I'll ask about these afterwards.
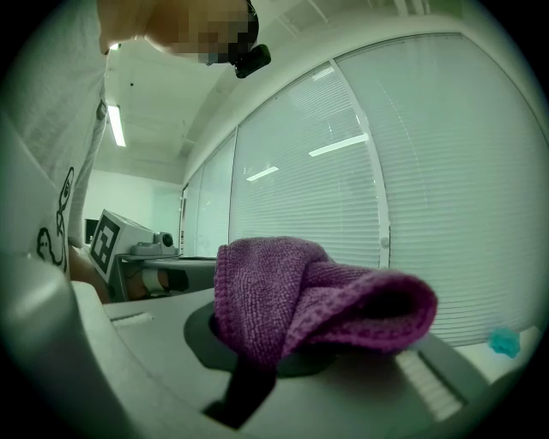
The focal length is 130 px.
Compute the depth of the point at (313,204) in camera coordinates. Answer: 2.0 ft.
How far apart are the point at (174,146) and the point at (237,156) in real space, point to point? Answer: 10.3 ft.
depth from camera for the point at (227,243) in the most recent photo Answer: 3.8 ft.
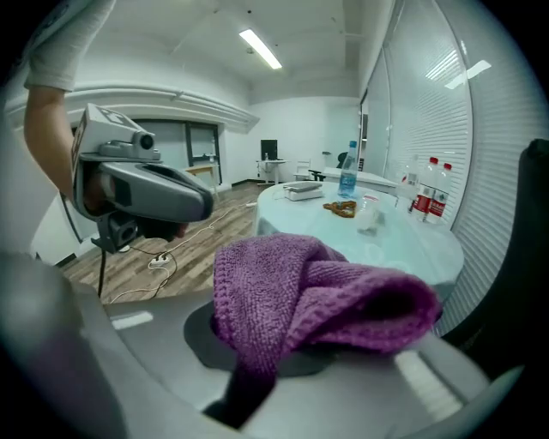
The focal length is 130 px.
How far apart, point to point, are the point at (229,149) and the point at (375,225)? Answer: 13.2 ft.
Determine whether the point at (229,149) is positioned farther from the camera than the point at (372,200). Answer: Yes.
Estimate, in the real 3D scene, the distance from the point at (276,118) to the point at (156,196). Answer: 13.8 ft.
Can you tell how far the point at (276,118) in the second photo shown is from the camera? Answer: 10.6 ft.
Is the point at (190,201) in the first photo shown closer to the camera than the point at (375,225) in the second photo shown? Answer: No.
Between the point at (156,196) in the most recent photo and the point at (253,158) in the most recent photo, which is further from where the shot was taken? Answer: The point at (253,158) in the most recent photo.
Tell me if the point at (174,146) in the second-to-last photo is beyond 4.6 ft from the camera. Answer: Yes.
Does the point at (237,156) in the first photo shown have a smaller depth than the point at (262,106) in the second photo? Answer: Yes.
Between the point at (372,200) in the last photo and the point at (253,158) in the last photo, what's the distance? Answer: 14.0 ft.
